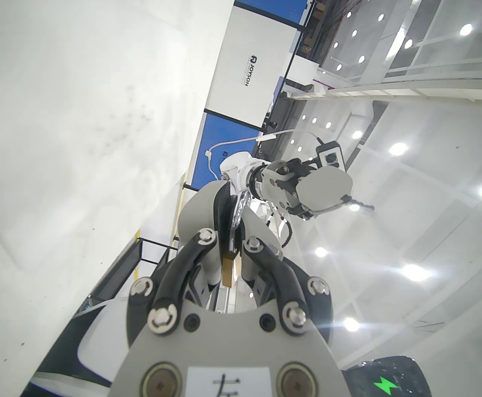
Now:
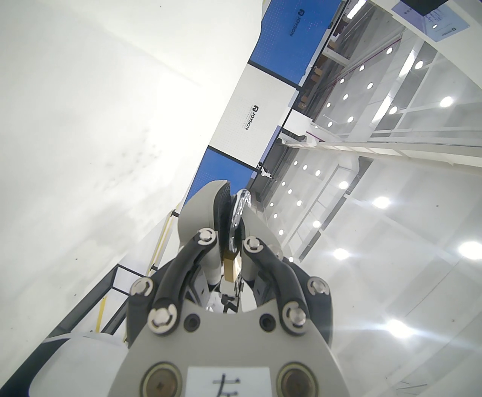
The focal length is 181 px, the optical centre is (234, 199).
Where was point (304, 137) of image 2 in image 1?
[311, 86]
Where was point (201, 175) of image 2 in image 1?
[204, 143]
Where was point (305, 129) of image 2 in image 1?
[312, 76]
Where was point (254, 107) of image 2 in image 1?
[252, 58]
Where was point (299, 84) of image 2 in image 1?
[301, 23]
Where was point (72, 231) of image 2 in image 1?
[79, 201]
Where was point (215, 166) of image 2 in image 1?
[218, 131]
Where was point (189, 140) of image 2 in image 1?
[182, 98]
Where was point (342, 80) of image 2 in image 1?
[348, 14]
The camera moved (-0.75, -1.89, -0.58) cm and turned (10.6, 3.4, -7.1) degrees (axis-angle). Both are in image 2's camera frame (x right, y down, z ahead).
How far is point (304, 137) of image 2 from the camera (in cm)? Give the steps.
Same point in image 1: (311, 86)
Lens distortion: small
Without the rotation = (311, 86) rotated by (-10.6, -3.4, 7.1) degrees = (303, 138)
Parallax in x = 303 − 304 = -1 px, too small to triangulate
Depth by eye ≈ 1047.2 cm
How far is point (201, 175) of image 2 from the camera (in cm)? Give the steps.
Same point in image 1: (204, 143)
Lens distortion: small
Without the rotation = (204, 143) rotated by (-10.6, -3.4, 7.1) degrees = (199, 174)
Parallax in x = 199 − 201 = -2 px, too small to triangulate
Depth by eye ≈ 359.8 cm
